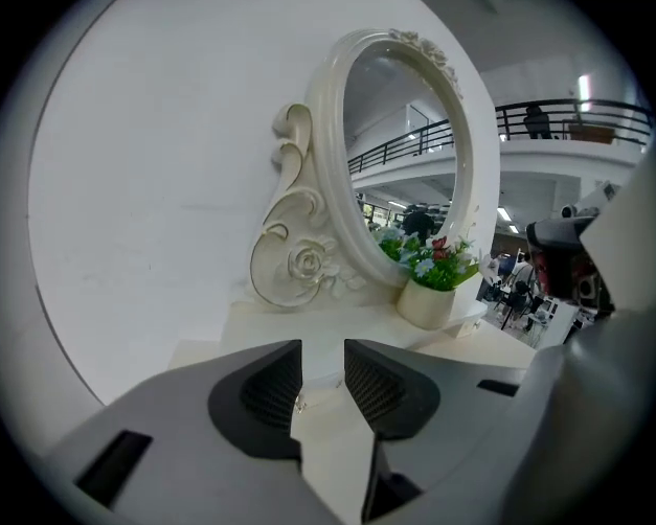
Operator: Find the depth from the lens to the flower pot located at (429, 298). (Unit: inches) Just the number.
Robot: 10.4
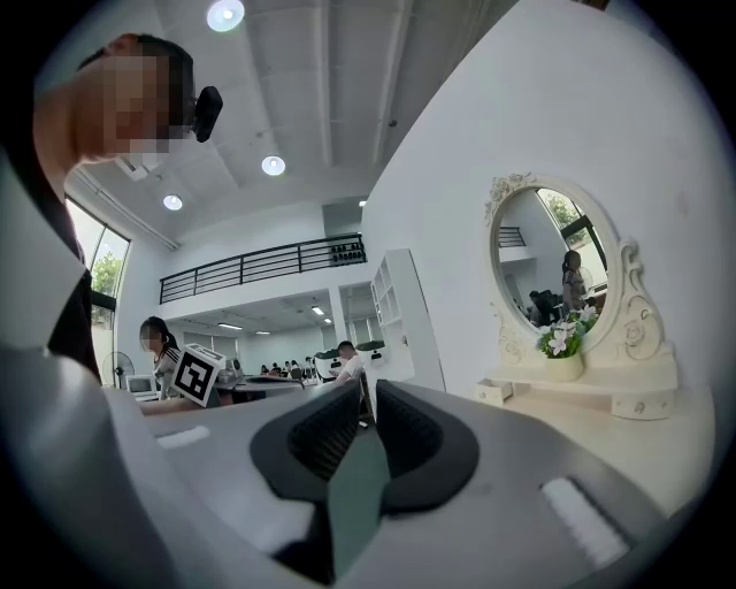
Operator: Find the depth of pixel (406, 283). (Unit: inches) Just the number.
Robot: 61.7
